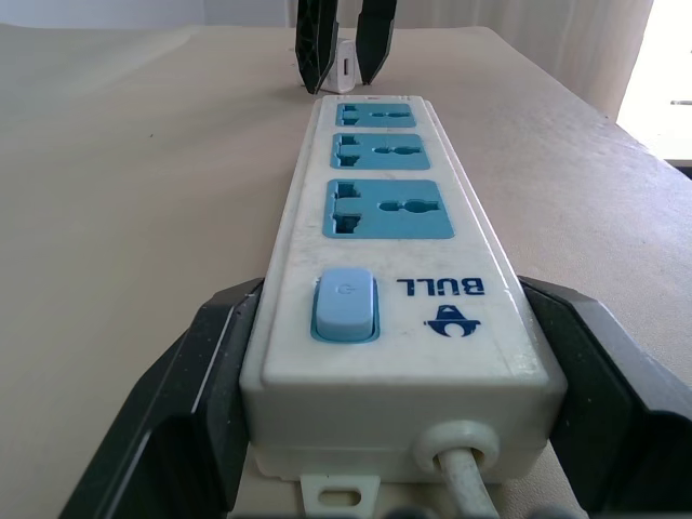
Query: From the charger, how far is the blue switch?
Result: 281mm
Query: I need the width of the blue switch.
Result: 12mm
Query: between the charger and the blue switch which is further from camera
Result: the charger
